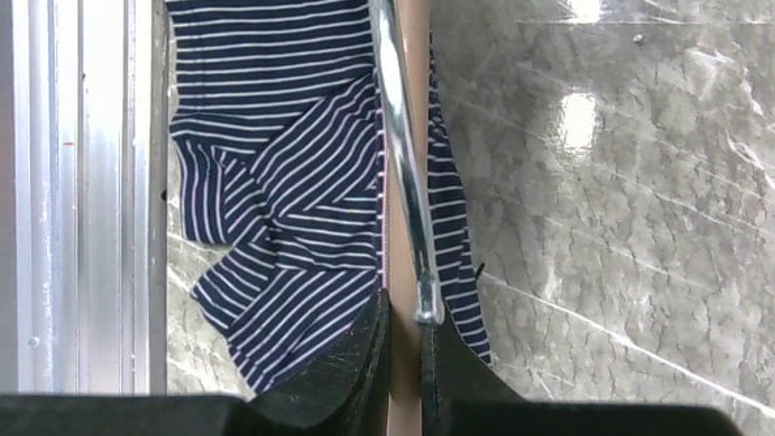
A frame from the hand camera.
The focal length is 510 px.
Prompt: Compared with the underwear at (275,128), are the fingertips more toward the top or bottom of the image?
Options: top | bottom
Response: bottom

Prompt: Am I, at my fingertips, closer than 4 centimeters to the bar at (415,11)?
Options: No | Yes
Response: No

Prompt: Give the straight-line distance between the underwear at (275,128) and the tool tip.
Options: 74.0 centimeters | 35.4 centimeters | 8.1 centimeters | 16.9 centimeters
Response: 16.9 centimeters

